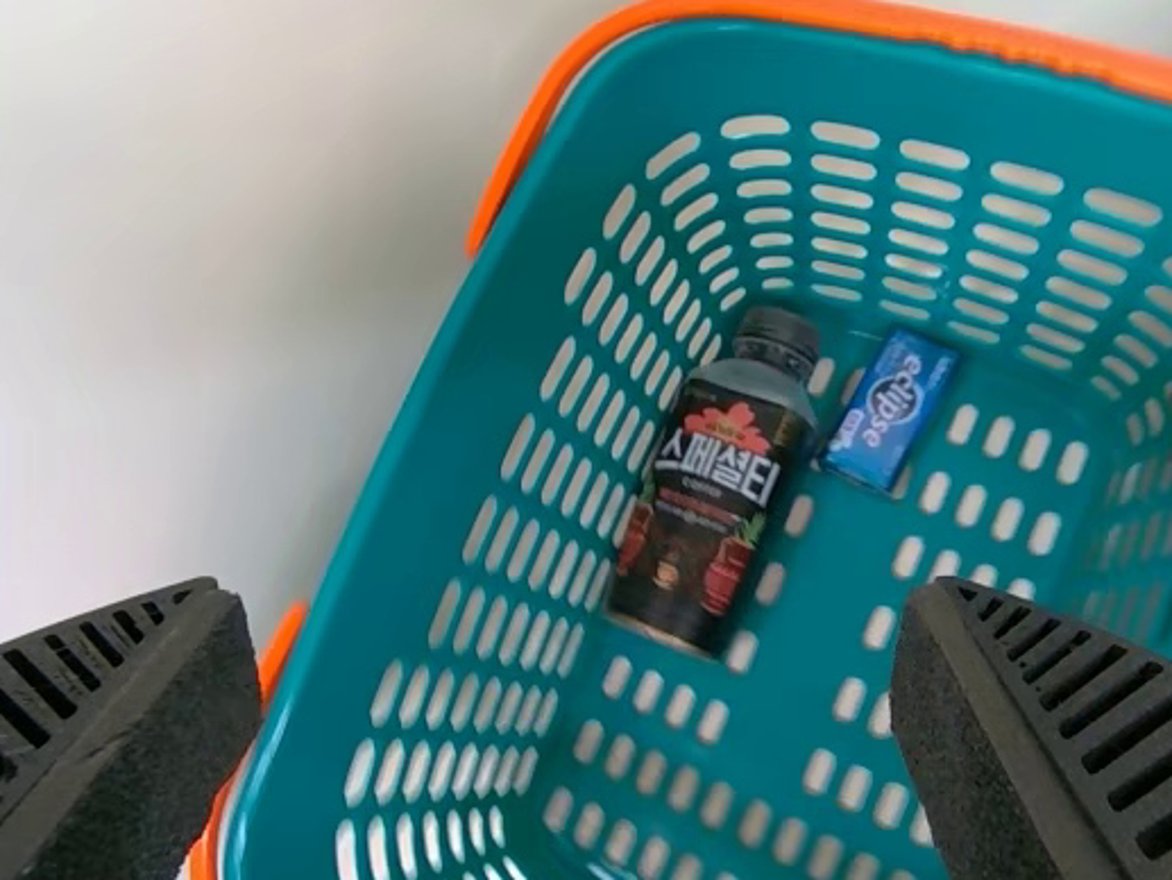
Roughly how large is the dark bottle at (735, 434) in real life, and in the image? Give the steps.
Actual size ≈ 16.5 cm
Endpoints: (652, 636), (786, 311)
Apparent size = √((786 − 652)² + (636 − 311)²) = 352 px
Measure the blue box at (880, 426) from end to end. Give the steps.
Actual size ≈ 7.7 cm
Endpoints: (853, 476), (927, 341)
Apparent size = √((927 − 853)² + (476 − 341)²) = 154 px
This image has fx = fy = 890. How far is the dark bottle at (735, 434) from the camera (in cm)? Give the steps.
Distance = focal length × actual size ÷ apparent size = 890 × 16.5 ÷ 352 = 41.7 cm
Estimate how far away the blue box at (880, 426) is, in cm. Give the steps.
Distance = focal length × actual size ÷ apparent size = 890 × 7.7 ÷ 154 = 44.5 cm
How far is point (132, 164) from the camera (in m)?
0.341
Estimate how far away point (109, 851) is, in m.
0.083
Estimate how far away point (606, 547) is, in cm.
42.5
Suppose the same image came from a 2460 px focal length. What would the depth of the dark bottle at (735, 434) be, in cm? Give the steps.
Distance = focal length × actual size ÷ apparent size = 2460 × 16.5 ÷ 352 = 115.3 cm
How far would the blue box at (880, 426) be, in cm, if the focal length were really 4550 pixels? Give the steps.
Distance = focal length × actual size ÷ apparent size = 4550 × 7.7 ÷ 154 = 227.5 cm
